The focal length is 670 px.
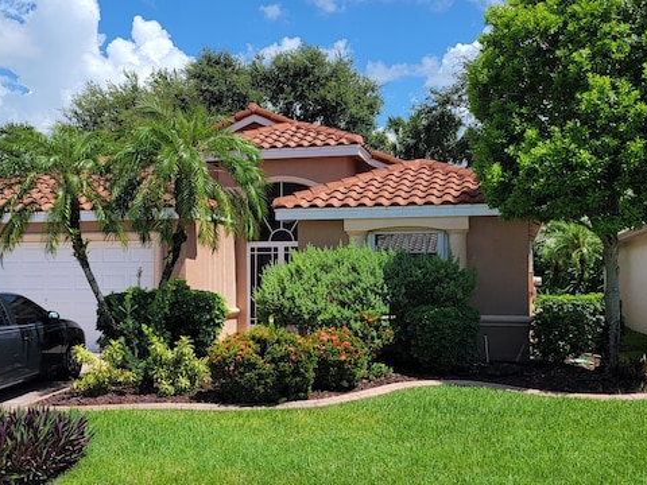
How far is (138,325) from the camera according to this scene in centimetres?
977

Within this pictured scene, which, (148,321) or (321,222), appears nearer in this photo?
(148,321)

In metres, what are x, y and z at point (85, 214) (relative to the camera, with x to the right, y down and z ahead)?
(-4.83, -0.56, 13.38)

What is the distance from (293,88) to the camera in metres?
33.7

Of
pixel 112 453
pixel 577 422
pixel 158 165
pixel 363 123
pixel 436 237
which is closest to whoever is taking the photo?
pixel 112 453

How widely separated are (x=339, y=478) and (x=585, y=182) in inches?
215

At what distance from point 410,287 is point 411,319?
0.63 meters

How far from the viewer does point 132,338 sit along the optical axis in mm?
9663

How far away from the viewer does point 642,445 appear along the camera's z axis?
6.71m

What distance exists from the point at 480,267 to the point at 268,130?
632cm

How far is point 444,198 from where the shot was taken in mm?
12133

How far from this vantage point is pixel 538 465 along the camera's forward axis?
6055 mm

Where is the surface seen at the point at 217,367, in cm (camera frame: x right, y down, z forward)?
(-136, 160, 856)

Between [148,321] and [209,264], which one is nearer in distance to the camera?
[148,321]

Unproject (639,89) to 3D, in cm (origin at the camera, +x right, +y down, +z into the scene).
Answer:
(412, -200, 900)

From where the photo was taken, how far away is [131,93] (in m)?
33.7

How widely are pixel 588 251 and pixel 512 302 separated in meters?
11.9

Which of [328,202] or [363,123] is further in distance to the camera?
[363,123]

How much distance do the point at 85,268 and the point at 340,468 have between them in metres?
5.86

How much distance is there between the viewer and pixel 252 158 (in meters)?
10.3

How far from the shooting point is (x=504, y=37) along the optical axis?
981 cm

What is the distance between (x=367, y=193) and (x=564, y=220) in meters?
3.97

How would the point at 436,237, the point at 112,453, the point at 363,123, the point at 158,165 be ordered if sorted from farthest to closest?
1. the point at 363,123
2. the point at 436,237
3. the point at 158,165
4. the point at 112,453
